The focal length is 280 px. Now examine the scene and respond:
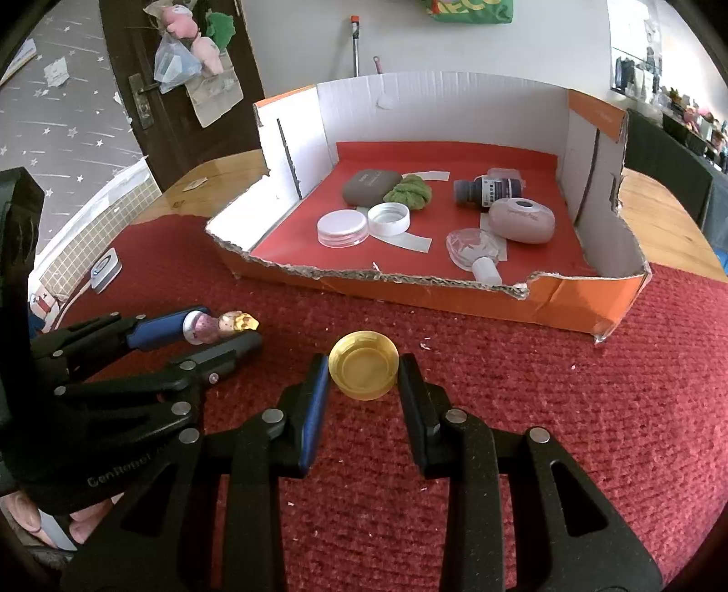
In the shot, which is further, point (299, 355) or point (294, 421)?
point (299, 355)

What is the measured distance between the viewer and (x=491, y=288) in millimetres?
101

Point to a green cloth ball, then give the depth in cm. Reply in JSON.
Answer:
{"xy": [410, 191], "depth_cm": 21.6}

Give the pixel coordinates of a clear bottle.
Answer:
[471, 248]

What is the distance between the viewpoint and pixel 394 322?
161 millimetres

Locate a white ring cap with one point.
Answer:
(389, 219)

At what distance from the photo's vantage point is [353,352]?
12.4 centimetres

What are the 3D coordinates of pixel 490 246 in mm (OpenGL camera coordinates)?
(89, 31, -178)

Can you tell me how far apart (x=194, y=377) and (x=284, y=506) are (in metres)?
0.074

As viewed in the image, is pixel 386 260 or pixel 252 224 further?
pixel 252 224

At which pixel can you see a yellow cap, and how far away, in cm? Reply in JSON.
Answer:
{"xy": [364, 371], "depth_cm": 11.8}

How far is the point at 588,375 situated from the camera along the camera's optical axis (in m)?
0.112

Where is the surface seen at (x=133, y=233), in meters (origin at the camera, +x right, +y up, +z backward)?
(-0.403, 0.102, -0.367)

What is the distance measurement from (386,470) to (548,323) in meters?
0.114

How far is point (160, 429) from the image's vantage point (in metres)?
0.060

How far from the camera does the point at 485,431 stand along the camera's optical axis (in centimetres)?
6.6

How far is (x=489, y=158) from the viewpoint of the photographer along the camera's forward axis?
255mm

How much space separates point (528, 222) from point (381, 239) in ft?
0.353

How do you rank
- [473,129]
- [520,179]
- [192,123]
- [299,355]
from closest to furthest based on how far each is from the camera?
[299,355], [520,179], [473,129], [192,123]

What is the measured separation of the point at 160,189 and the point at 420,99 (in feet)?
3.697

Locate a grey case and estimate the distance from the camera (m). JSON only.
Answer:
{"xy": [371, 187], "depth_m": 0.233}

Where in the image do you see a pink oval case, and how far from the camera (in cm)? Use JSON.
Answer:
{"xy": [522, 220], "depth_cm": 16.5}

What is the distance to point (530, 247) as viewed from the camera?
0.174 metres
